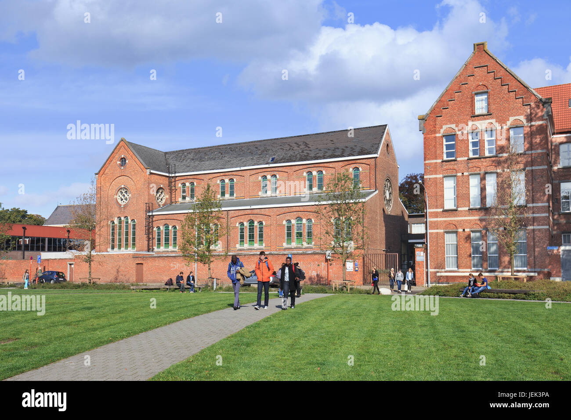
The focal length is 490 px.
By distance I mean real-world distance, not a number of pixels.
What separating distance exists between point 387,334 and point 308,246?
32.6 metres

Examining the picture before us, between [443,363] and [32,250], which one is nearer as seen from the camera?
[443,363]

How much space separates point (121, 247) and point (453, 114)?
36707mm

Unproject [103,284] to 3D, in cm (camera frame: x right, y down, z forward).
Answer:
(-1535, 629, 4162)

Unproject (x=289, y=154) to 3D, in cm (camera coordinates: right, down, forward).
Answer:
(44, -580, 5138)

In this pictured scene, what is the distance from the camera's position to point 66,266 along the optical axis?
55.3m

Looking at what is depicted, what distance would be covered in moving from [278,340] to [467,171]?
29162 millimetres

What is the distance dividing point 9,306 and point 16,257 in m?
58.5

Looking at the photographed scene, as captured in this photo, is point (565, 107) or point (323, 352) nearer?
point (323, 352)

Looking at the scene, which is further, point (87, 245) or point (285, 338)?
point (87, 245)

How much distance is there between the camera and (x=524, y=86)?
116 ft

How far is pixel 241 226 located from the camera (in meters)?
48.2

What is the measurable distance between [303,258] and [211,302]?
2048 cm

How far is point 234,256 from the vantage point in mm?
17234

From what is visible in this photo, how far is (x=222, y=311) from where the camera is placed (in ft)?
57.7

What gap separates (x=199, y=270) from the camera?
46438 mm

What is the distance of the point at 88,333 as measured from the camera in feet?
41.9

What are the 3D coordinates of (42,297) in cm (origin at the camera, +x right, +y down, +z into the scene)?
(-1168, 422, 2370)

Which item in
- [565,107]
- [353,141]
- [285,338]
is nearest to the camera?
[285,338]

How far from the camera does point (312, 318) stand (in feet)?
49.8

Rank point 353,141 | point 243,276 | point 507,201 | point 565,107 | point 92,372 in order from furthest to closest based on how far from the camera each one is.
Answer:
point 353,141 > point 565,107 > point 507,201 > point 243,276 > point 92,372

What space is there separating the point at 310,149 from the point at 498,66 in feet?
65.9

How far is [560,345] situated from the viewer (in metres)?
10.8
